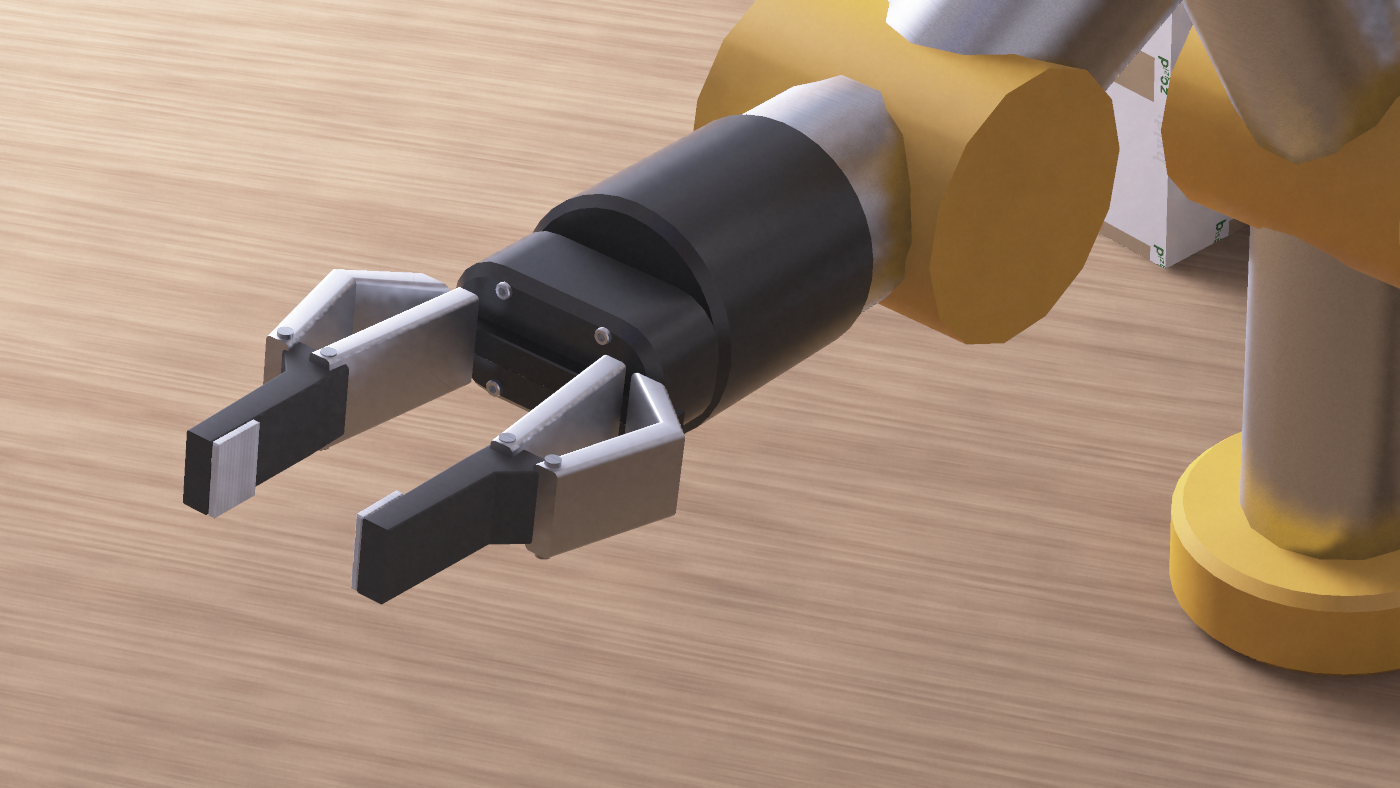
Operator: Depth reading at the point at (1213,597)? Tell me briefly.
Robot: Maybe 1.50 meters.
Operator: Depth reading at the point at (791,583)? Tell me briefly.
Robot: Maybe 1.55 meters.
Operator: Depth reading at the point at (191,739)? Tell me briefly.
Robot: Maybe 1.49 meters.
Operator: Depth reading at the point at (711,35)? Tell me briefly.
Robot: Maybe 1.88 meters.
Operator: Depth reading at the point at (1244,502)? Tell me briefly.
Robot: Maybe 1.51 meters.
